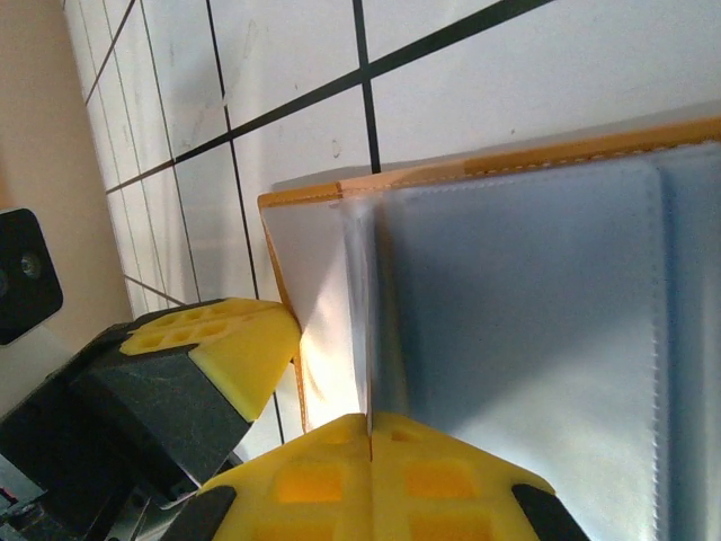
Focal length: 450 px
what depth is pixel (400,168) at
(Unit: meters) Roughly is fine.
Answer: About 0.12 meters.
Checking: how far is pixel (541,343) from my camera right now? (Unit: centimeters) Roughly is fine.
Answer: Pixel (541,343) sits about 9 centimeters away.
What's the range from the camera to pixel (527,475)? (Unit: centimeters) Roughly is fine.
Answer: Around 7 centimeters.
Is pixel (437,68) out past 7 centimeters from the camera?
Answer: Yes.
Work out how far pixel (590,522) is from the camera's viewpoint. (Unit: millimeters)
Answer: Close to 88 millimeters.
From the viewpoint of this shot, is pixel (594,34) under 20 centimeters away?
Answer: Yes.
